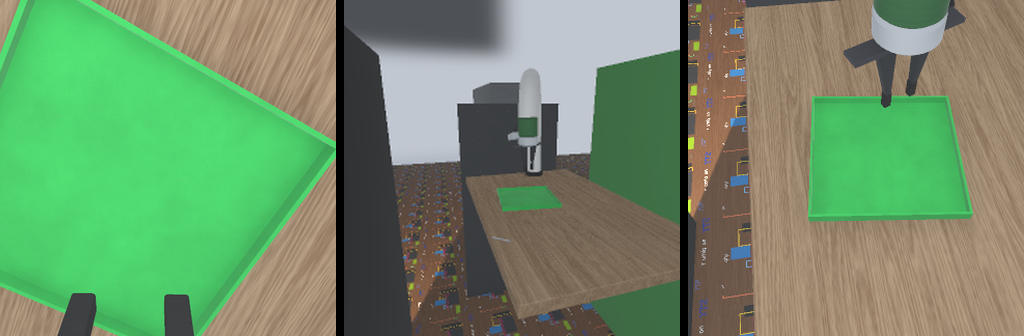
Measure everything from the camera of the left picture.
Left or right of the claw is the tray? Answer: Left.
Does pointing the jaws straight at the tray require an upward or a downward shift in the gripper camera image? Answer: Up.
